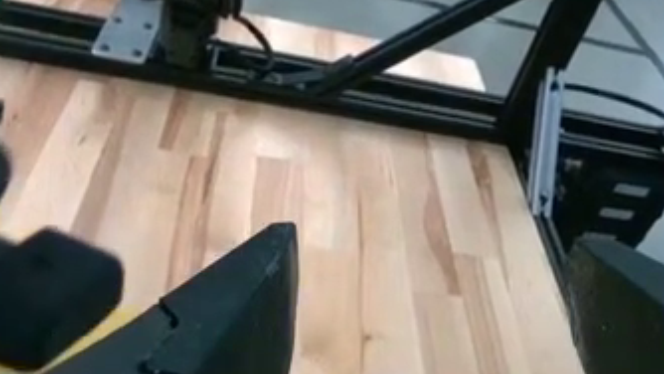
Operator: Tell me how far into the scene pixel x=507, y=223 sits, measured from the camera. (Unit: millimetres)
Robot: I'd estimate 612 millimetres.
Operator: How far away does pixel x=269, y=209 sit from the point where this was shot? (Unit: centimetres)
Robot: Approximately 56 centimetres.
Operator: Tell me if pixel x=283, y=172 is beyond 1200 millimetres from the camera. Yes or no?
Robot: No.
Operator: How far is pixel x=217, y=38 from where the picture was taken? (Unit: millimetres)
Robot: It's 715 millimetres away.
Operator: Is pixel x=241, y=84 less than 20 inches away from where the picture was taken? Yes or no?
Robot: No.
